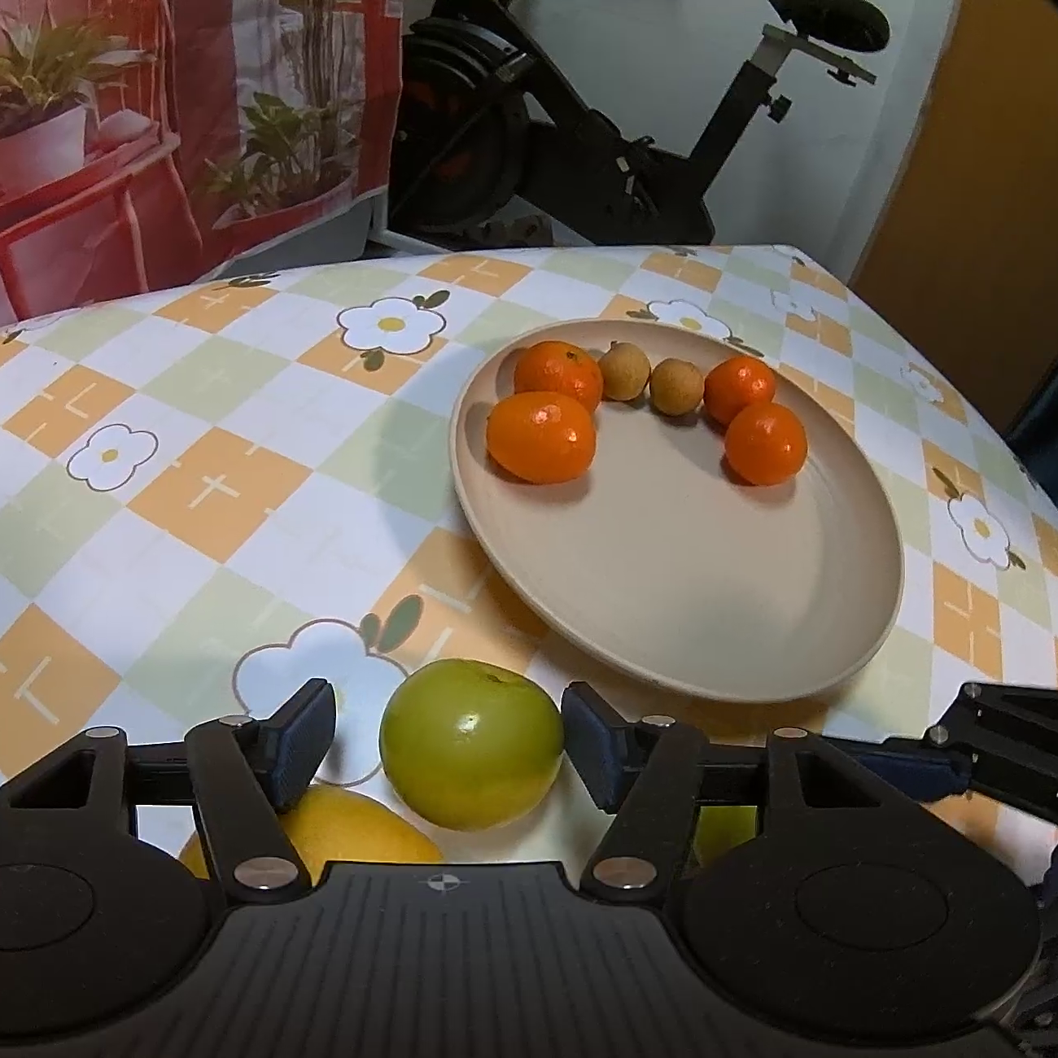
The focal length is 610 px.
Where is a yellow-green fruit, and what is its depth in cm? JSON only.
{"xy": [468, 732], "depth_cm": 12.9}
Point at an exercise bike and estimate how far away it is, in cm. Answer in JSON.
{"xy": [468, 145], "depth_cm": 102.5}
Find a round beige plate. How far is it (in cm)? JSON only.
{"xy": [708, 585], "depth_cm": 21.4}
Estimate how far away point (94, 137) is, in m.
0.525
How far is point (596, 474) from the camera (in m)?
0.241
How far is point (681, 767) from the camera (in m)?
0.085
